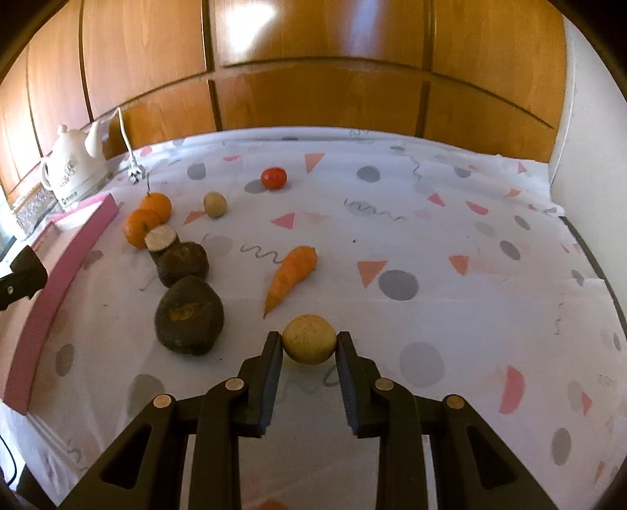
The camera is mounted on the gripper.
Is the patterned cloth at pixel (451, 270) most distant from the left or right edge of the photo?
Left
If the photo were a map with north at the top, would the carrot be north of the small yellow fruit at pixel (310, 340)?
Yes
If you crop this photo from the bottom edge upward, is the small yellow fruit at pixel (310, 340) the last of the two to be cut away, compared with the carrot?
No
